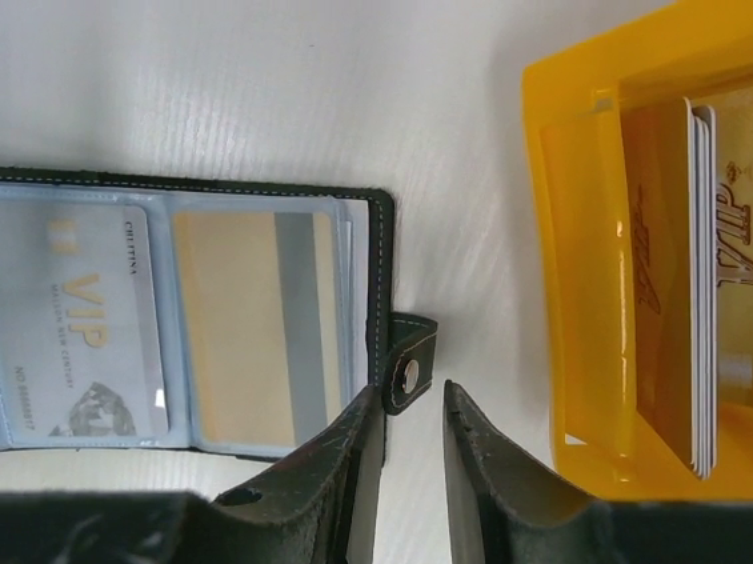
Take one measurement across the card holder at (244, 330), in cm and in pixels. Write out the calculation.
True span ≈ 10.0 cm
Opposite edges: (210, 451), (220, 181)
Span in the image = √((220 − 210)² + (451 − 181)²) = 270 px
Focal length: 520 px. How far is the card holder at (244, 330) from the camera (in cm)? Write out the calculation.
Distance from the camera = focal length × true span / span in the image = 520 × 10.0 / 270 = 19.3 cm
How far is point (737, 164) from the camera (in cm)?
13.4
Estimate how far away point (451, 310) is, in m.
0.180
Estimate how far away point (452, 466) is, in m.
0.117
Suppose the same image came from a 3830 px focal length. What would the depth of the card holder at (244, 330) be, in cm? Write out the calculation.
Distance from the camera = focal length × true span / span in the image = 3830 × 10.0 / 270 = 141.9 cm
